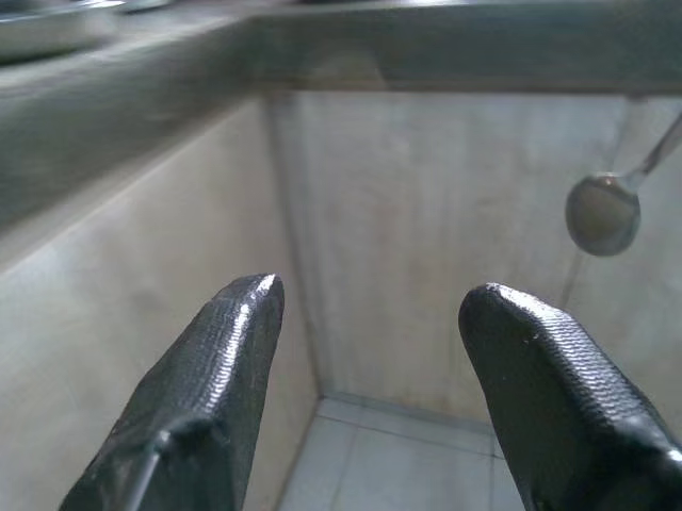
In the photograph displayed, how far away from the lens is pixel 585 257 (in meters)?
0.575

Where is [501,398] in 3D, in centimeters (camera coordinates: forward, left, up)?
(8.3, -3.1, -2.8)

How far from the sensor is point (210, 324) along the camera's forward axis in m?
0.073

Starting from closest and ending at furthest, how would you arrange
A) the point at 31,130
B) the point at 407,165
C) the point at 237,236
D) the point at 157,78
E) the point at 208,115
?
the point at 31,130
the point at 157,78
the point at 208,115
the point at 237,236
the point at 407,165

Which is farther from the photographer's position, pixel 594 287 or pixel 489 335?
pixel 594 287

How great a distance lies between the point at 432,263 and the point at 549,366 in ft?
1.973

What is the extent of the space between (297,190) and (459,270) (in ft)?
0.890

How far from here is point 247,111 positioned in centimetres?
48.2

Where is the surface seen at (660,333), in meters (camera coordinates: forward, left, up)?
(0.613, -0.460, -0.112)

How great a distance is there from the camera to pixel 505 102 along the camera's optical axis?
0.487m

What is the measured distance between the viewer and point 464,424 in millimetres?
882

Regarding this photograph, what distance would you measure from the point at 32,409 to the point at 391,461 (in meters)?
0.712

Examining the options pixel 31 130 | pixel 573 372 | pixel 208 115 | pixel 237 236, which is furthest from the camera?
pixel 237 236

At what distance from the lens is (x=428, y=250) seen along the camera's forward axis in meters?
0.645

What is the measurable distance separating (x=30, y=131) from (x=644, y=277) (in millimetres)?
675

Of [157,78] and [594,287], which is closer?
[157,78]

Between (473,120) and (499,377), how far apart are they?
0.482m

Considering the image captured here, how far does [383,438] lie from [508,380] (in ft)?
2.888

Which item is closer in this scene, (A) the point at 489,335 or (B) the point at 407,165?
(A) the point at 489,335

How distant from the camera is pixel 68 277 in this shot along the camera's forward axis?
0.297 m

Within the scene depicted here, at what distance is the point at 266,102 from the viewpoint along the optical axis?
0.514 metres

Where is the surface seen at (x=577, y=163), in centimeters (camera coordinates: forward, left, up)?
(50.7, -28.0, 11.0)

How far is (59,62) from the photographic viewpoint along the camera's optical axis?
302 millimetres
